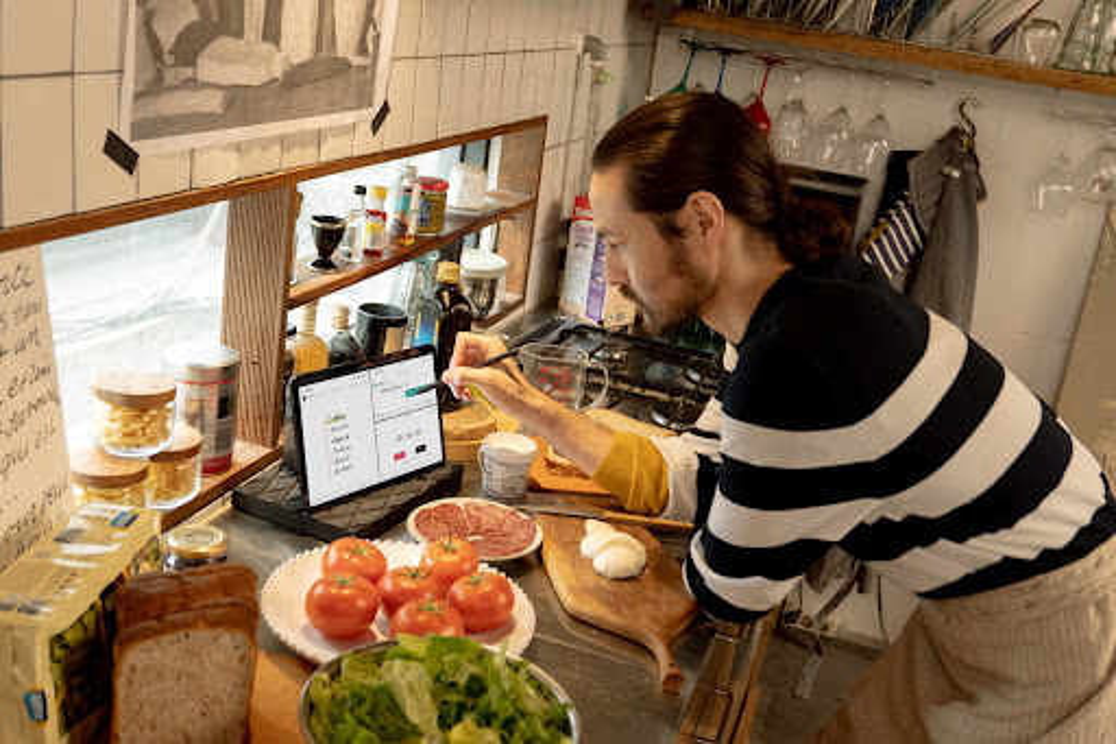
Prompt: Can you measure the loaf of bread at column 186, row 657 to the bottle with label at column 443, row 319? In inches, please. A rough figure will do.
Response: 36 inches

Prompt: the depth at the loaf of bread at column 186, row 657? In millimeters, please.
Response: 1476 millimeters

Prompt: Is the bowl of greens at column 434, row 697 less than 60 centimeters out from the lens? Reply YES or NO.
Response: NO

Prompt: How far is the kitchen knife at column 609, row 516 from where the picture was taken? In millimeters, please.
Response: 2042 millimeters

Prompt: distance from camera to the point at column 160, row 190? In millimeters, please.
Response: 1635 millimeters

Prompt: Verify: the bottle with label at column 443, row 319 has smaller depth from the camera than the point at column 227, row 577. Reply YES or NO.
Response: NO

